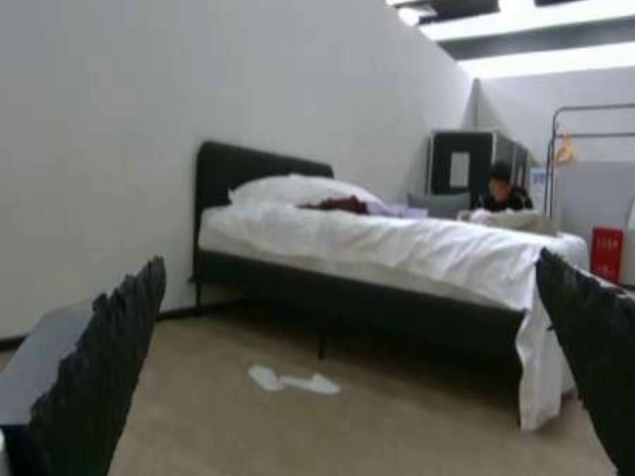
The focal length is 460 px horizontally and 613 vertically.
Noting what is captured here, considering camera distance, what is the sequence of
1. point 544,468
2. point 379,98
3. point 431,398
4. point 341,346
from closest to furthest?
point 544,468 → point 431,398 → point 341,346 → point 379,98

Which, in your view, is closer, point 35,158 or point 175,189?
point 35,158

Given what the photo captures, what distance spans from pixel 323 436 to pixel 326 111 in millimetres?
2691

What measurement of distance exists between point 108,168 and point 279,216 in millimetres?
918

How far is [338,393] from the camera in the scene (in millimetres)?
1930

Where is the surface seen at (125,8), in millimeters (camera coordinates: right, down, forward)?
(-1005, -898, 2438)

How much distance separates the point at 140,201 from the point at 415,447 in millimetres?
1819

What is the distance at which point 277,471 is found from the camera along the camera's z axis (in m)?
1.345

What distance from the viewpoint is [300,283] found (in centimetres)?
239.5

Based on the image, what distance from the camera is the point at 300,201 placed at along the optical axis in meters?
2.847

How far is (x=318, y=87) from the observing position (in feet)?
12.419

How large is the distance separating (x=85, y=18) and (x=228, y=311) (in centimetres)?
153.1

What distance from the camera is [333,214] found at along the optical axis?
2.328 meters

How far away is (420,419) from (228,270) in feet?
4.565

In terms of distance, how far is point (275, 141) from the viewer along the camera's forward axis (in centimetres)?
342.7

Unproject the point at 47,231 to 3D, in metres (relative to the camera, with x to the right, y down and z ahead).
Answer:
(-1.295, -0.021, 2.182)

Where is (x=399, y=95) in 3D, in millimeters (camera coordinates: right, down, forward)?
(870, -1129, 4924)

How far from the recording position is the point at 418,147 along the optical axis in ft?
17.649

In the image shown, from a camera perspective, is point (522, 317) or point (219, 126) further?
point (219, 126)

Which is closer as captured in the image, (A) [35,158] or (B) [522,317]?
(B) [522,317]

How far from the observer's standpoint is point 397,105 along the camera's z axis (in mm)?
4914

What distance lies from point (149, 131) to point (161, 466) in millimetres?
1663

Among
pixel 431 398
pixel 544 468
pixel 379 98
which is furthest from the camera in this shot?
pixel 379 98
